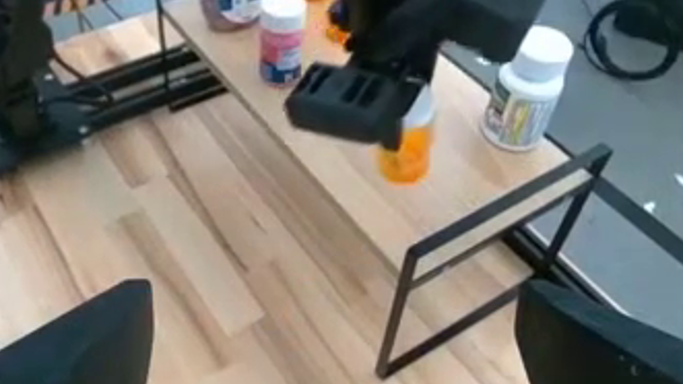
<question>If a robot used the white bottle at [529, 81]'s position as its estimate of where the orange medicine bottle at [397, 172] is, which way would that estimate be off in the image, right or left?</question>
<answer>right</answer>
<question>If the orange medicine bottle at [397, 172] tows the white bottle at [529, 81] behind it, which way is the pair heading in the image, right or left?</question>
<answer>left</answer>
